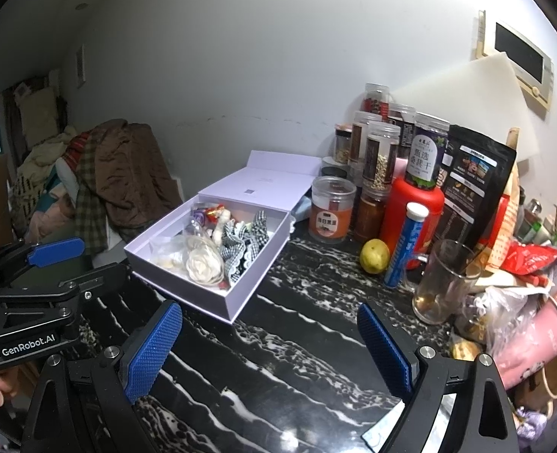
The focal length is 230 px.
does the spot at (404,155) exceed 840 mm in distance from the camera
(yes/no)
No
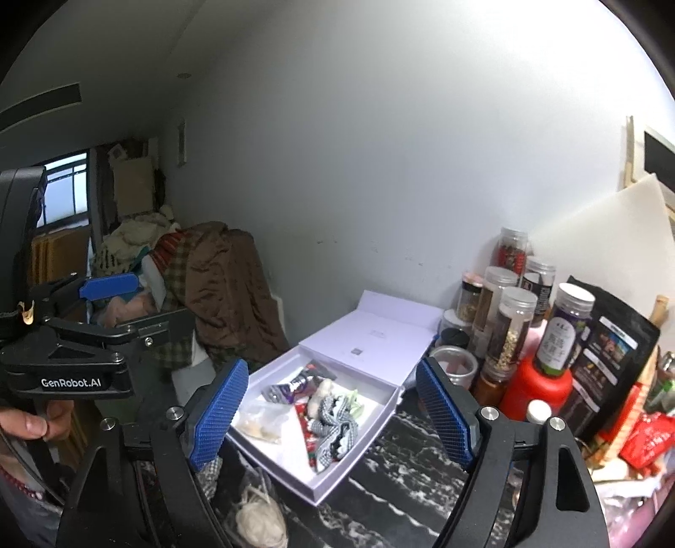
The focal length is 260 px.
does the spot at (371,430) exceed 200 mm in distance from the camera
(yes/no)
Yes
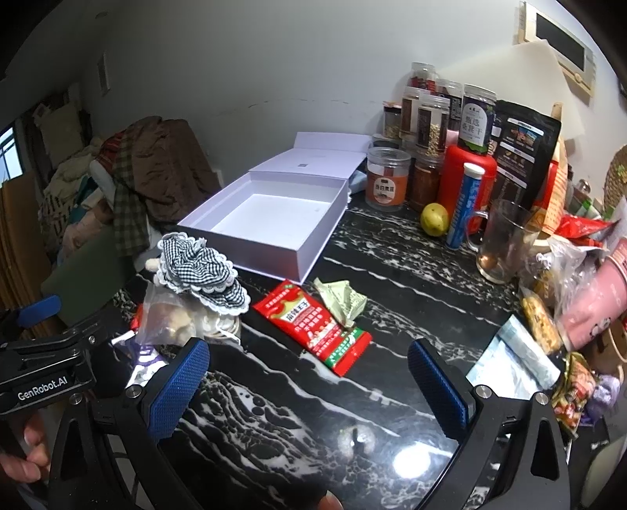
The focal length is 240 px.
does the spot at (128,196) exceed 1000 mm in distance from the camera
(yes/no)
No
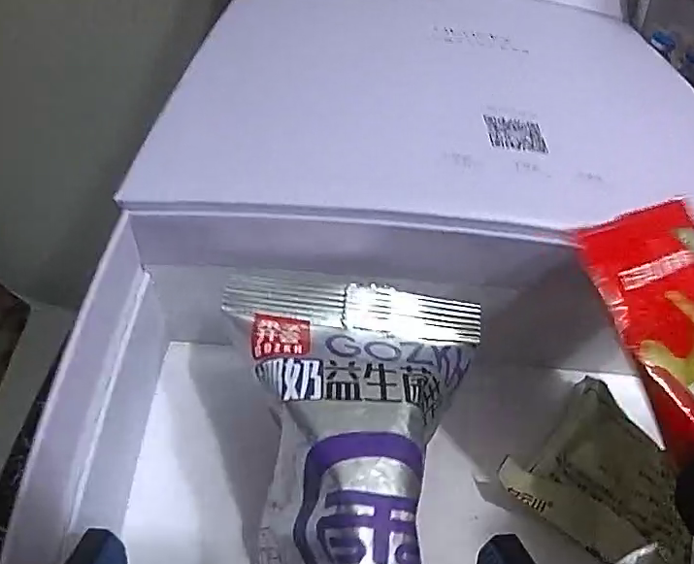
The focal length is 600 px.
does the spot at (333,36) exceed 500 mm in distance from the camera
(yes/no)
No
